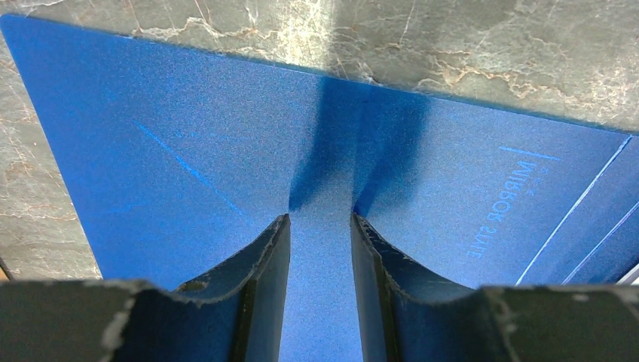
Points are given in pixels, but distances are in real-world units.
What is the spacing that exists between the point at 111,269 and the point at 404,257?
0.203m

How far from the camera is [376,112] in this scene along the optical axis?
0.400ft

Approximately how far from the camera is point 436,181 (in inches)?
5.23

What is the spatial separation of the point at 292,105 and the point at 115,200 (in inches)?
4.63

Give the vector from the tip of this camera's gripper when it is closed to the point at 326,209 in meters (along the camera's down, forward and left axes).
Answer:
(-0.006, 0.003, -0.003)

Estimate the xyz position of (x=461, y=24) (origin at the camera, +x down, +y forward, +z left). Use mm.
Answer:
(-49, 101, -42)

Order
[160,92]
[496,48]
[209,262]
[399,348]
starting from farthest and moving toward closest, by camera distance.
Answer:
[209,262], [160,92], [496,48], [399,348]

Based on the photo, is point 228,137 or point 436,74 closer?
point 436,74

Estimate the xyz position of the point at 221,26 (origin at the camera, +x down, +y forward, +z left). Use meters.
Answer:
(-0.055, 0.114, 0.036)

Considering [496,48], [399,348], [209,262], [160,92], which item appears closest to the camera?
[399,348]

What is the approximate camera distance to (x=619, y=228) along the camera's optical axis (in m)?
0.130

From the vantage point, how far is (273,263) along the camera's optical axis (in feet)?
0.316

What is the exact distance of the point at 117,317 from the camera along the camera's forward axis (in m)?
0.032

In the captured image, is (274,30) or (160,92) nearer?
(274,30)

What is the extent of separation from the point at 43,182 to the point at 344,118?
0.170 metres

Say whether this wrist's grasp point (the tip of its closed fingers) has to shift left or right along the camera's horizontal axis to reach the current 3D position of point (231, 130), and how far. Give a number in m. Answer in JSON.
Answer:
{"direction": "left", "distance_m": 0.037}

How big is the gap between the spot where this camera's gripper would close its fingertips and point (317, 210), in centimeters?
0.7

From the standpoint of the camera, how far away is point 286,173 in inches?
5.69

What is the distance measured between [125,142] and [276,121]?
0.250ft

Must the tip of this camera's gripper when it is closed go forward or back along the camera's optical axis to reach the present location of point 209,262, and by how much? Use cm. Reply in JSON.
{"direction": "forward", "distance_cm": 4.1}

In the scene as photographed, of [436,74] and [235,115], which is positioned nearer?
[436,74]

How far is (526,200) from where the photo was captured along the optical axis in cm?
13.0

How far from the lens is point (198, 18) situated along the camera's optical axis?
0.373 ft

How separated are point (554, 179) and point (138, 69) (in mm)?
168

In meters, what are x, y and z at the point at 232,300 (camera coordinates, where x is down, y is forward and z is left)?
(0.021, 0.058, 0.017)

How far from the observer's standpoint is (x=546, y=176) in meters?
0.123

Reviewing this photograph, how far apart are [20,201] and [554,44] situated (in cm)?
26.8
